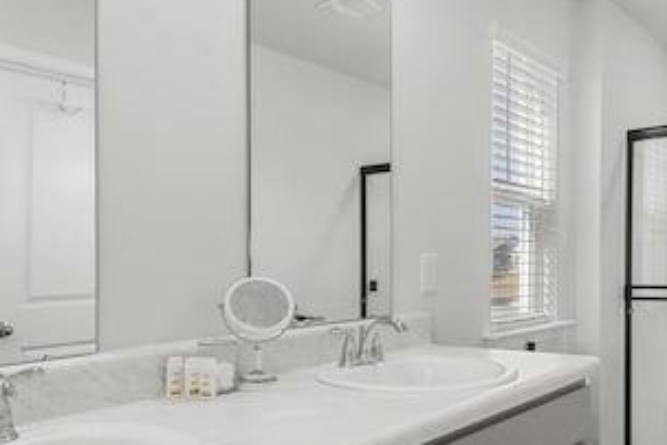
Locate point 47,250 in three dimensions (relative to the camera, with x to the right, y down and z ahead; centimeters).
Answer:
(-54, 5, 127)

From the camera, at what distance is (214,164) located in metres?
1.58

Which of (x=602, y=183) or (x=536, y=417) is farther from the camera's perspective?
(x=602, y=183)

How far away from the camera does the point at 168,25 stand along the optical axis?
148 centimetres

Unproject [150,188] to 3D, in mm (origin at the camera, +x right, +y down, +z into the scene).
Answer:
(-390, -72, 1442)

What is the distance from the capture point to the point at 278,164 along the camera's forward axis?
174 cm

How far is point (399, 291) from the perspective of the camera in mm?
2085

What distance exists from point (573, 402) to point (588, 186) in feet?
5.55

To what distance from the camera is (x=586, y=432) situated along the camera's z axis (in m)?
1.80

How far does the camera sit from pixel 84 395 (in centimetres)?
124

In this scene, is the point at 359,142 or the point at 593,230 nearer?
the point at 359,142

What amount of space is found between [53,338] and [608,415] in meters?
2.78

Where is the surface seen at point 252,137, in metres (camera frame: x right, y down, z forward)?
(-0.20, -0.21, 1.67)

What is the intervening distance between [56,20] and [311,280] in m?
0.89

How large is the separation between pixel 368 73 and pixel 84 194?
3.24 feet

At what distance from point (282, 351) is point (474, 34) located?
1468mm

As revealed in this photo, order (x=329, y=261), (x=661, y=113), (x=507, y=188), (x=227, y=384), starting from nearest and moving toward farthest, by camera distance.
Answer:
(x=227, y=384) → (x=329, y=261) → (x=507, y=188) → (x=661, y=113)

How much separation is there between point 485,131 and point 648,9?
1.62 metres

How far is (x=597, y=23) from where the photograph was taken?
326 cm

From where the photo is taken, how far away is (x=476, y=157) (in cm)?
249

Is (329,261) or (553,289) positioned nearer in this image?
(329,261)

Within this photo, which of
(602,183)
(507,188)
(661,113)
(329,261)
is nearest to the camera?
(329,261)

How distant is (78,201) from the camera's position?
4.32ft
